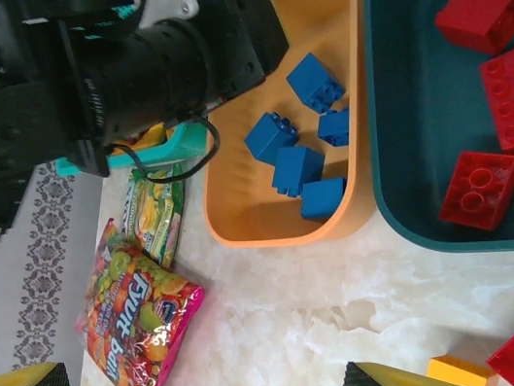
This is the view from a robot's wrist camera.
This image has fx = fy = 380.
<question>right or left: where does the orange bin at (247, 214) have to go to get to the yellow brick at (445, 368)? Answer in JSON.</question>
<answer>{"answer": "right"}</answer>
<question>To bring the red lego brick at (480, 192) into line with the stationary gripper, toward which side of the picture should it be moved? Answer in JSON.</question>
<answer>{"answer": "left"}</answer>
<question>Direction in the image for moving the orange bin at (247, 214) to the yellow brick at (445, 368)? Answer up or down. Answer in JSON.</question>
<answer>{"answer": "down"}</answer>
